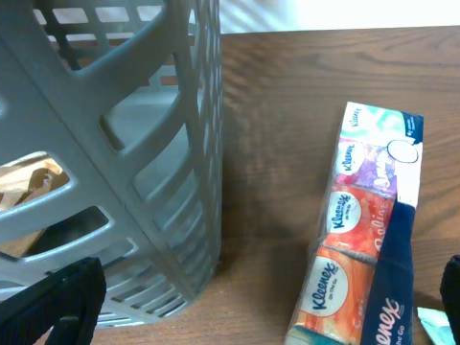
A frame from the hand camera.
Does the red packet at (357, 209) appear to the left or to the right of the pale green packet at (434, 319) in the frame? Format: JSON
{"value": "left"}
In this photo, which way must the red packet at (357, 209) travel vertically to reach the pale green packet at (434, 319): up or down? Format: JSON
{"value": "down"}
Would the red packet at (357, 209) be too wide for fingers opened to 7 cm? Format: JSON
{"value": false}
